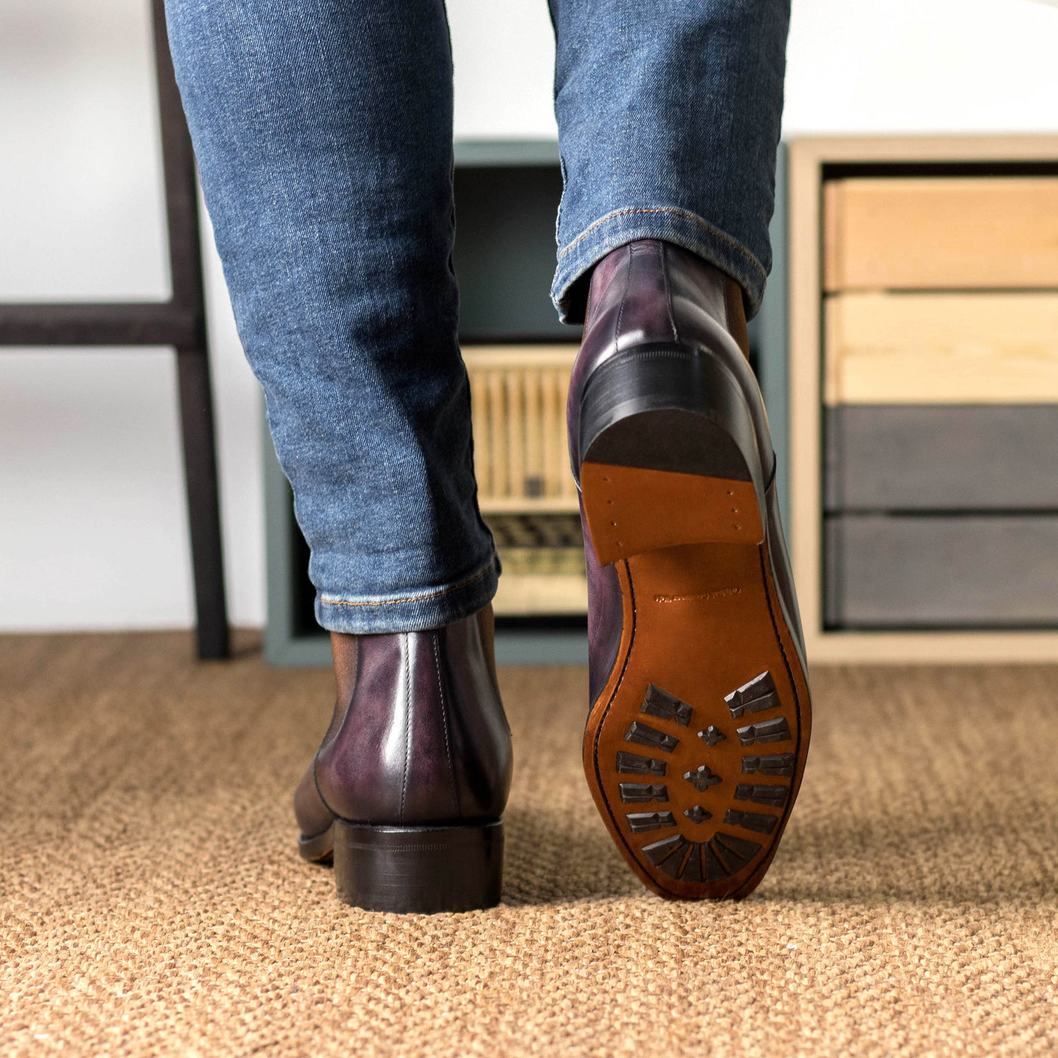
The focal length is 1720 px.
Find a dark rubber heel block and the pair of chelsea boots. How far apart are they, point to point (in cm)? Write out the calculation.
Dark rubber heel block: pixel (419, 867), depth: about 73.4 cm
Pair of chelsea boots: pixel (645, 636), depth: about 69.2 cm
Offset in the image plane: about 13.8 cm
Depth offset = 73.4 - 69.2 = 4.2 cm
Straight-line distance = sqrt(offset in the image plane^2 + depth offset^2) = sqrt(13.8^2 + 4.2^2) = 14.4 cm
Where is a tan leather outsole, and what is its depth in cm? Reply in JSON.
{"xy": [695, 685], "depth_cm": 69.4}
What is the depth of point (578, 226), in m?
0.691
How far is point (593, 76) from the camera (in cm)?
69.1
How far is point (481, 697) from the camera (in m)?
0.744
